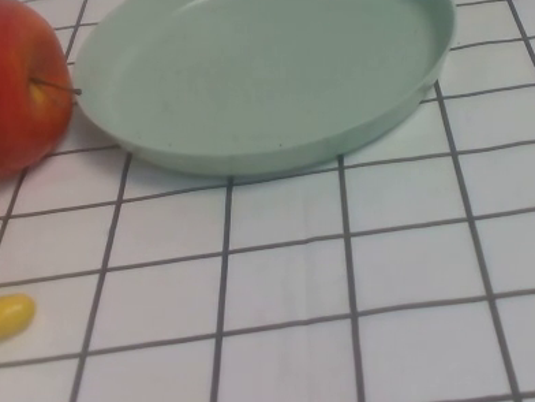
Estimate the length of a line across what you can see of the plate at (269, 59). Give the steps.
True size ≈ 18.5 cm
Edges: (80, 98), (453, 23)
Size in the image = √((453 − 80)² + (98 − 23)²) = 380 px
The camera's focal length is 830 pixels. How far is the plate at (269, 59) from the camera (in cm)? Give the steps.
Distance from the camera = focal length × true size ÷ size in the image = 830 × 18.5 ÷ 380 = 40.4 cm
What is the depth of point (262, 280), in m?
0.322
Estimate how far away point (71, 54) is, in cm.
46.0
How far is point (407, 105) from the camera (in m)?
0.372
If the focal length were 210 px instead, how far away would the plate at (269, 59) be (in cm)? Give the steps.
Distance from the camera = focal length × true size ÷ size in the image = 210 × 18.5 ÷ 380 = 10.2 cm
